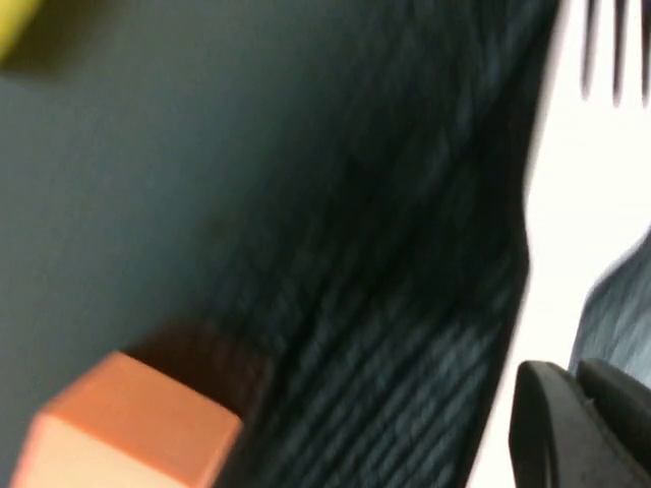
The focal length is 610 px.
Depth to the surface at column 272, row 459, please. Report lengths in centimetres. 17.5 centimetres
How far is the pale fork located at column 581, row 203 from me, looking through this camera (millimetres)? 153 millimetres
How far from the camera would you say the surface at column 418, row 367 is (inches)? 6.5 inches
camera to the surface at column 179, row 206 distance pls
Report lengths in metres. 0.170 metres
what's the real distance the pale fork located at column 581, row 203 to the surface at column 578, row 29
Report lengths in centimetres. 4.1 centimetres
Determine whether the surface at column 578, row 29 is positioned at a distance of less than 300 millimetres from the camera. Yes
